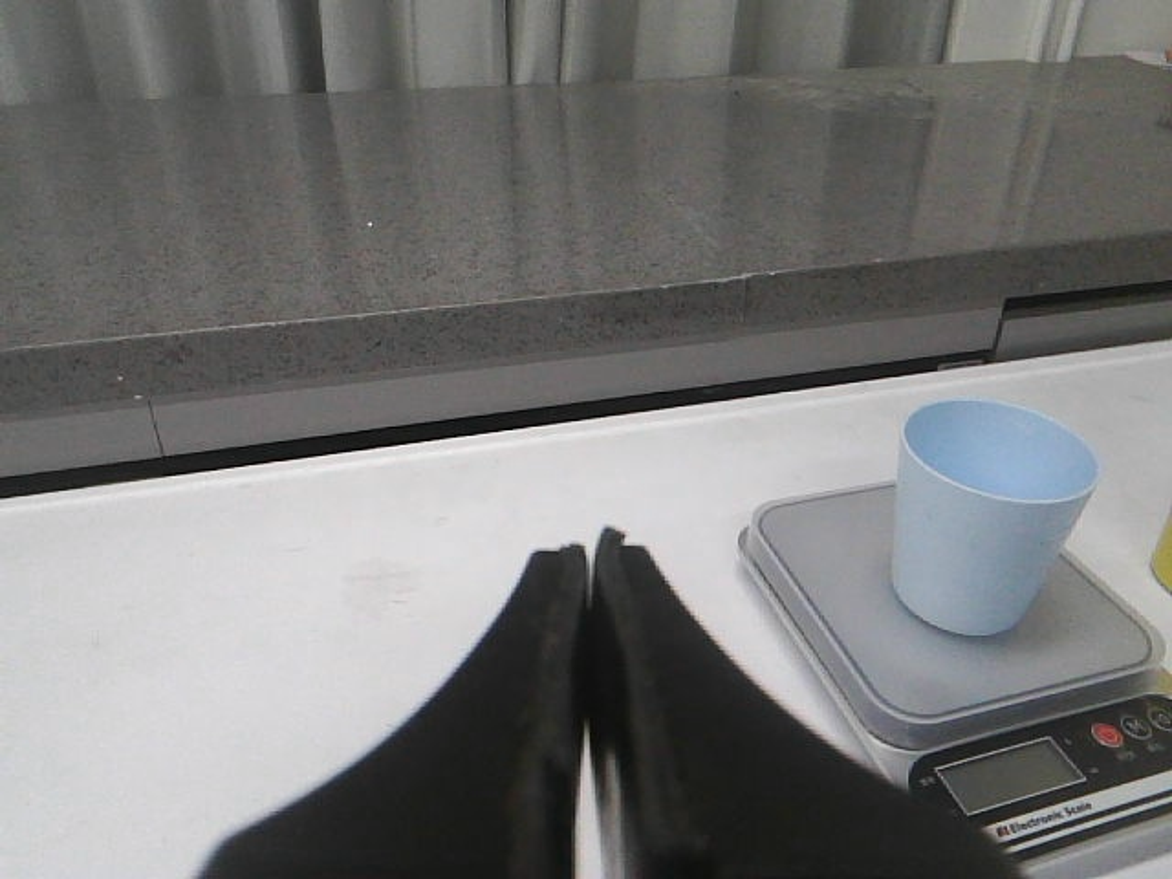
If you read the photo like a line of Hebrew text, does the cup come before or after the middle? before
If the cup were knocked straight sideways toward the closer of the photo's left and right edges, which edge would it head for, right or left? right
